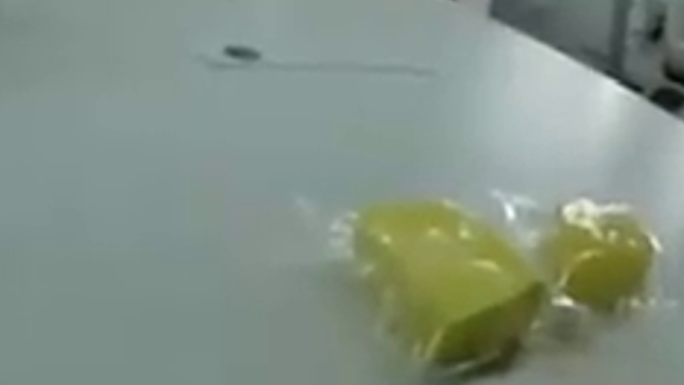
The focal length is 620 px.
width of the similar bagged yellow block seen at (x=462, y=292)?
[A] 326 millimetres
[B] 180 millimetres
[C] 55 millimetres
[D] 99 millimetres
D
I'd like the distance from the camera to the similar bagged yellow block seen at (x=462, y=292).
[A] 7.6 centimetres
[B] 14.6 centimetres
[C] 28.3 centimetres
C
